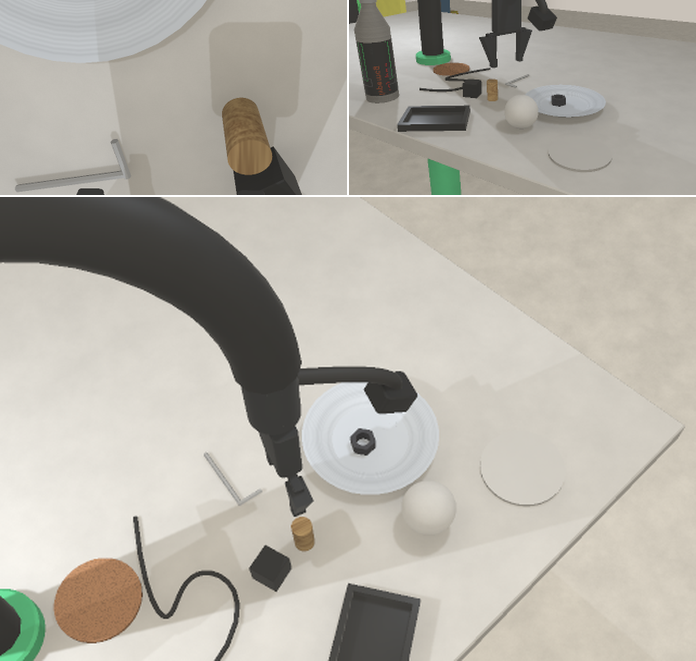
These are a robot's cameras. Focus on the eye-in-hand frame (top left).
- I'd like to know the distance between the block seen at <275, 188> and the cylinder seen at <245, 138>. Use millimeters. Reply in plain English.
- Straight line: 46 mm.
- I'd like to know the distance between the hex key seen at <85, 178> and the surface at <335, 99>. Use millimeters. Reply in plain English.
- Straight line: 163 mm.
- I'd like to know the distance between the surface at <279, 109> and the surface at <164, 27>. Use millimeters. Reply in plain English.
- Straight line: 86 mm.
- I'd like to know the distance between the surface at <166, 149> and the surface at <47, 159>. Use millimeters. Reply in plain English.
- Straight line: 79 mm.
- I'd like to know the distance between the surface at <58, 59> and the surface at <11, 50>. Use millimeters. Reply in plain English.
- Straight line: 35 mm.
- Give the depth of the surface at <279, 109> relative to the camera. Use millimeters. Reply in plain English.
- Roughly 187 mm.
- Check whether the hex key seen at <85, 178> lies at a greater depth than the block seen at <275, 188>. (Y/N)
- Y.
